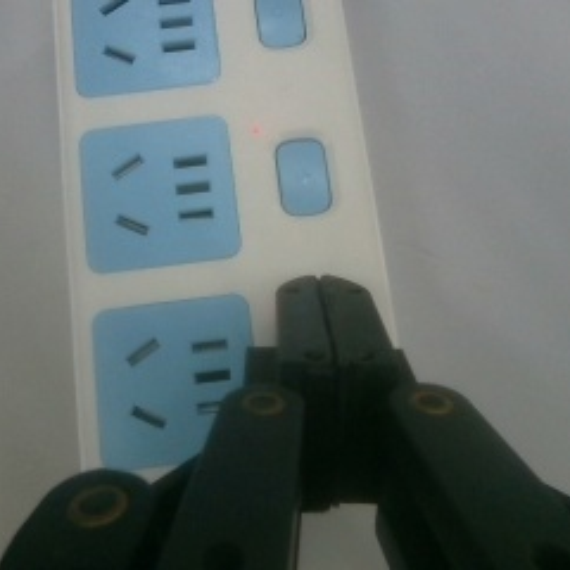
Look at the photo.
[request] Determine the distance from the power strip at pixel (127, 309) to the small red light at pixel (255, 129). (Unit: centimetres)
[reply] 5 centimetres.
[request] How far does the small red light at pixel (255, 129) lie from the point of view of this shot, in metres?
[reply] 0.12 metres.
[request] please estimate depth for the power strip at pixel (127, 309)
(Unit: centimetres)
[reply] 11 centimetres.
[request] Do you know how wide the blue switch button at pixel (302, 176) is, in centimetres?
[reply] 1 centimetre.
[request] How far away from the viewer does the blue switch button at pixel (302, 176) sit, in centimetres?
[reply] 12 centimetres.
